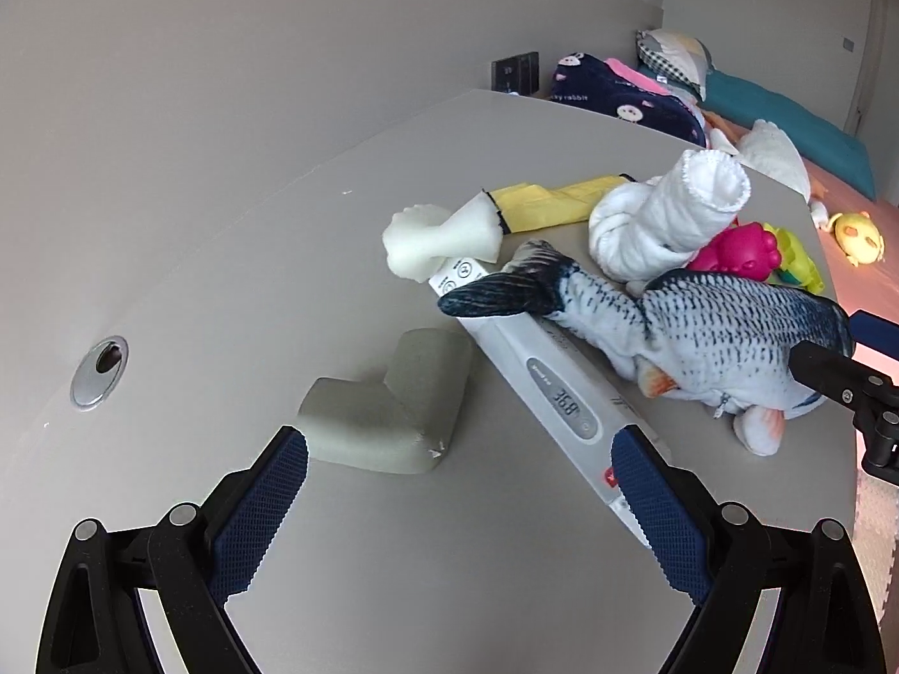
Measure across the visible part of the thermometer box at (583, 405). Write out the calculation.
True span ≈ 3.1 cm
Opposite edges: (550, 434), (610, 383)
Apparent span = √((610 - 550)² + (434 - 383)²) = 79 px
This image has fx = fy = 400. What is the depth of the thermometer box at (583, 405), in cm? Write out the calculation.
Distance = focal length × true span / apparent span = 400 × 3.1 / 79 = 15.7 cm
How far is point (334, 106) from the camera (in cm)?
33.0
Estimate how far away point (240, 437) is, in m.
0.167
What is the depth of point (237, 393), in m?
0.184
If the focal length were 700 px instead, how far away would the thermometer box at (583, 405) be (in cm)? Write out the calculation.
Distance = focal length × true span / apparent span = 700 × 3.1 / 79 = 27.5 cm
